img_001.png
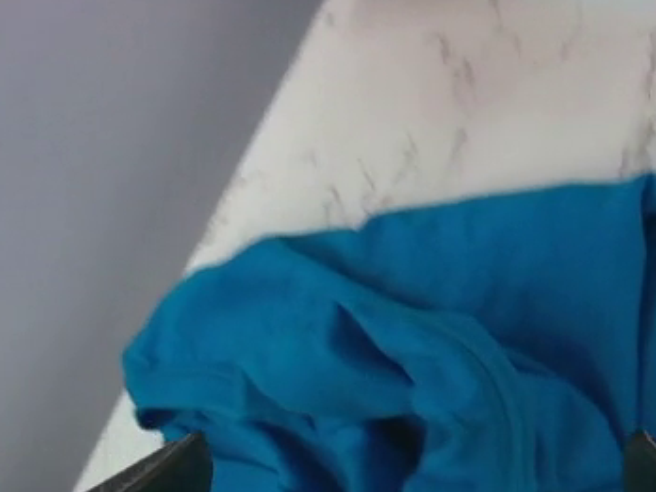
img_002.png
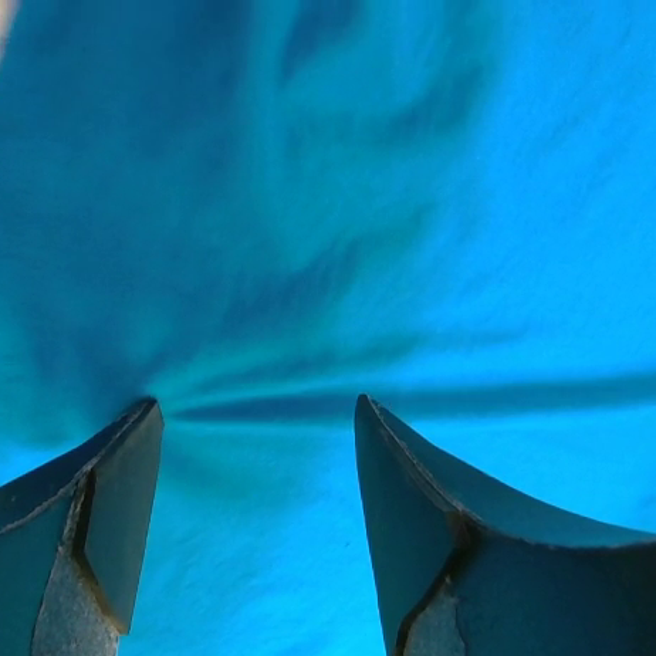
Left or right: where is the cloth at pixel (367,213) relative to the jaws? right
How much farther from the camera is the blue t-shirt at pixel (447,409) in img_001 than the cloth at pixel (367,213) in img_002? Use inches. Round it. 3
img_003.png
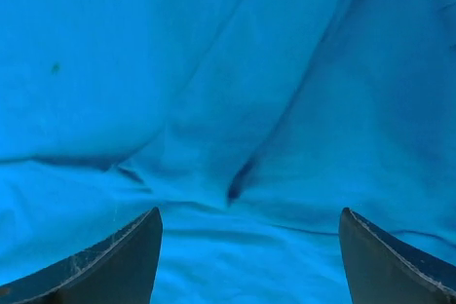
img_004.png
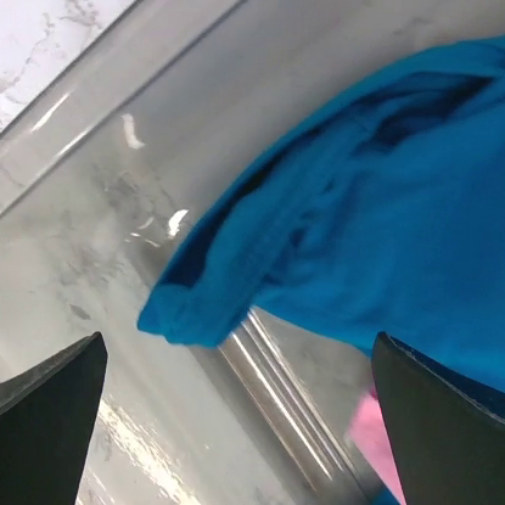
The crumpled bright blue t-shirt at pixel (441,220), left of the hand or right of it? right
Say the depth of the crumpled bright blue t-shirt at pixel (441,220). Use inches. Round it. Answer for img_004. 7
